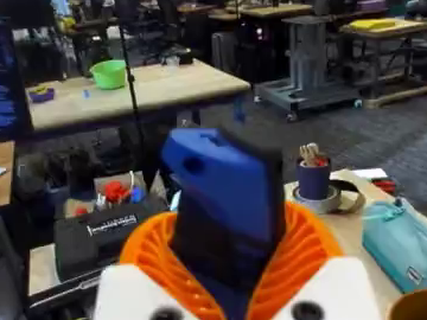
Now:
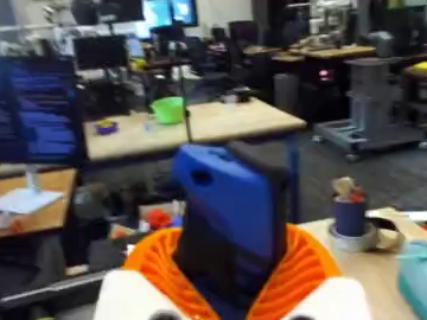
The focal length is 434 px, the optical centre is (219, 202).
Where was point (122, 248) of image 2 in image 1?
[89, 227]
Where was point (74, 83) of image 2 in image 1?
[11, 49]
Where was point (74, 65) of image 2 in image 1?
[8, 29]
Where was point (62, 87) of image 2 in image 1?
out of view
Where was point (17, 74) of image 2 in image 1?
out of view
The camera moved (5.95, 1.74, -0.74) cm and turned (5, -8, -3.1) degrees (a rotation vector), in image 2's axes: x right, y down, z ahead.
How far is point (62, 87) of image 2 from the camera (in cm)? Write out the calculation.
Same point in image 1: out of view, so can't triangulate
Depth by eye ≈ 142.4 cm
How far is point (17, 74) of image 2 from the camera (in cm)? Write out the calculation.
Same point in image 1: out of view, so can't triangulate
Depth by eye ≈ 142.2 cm
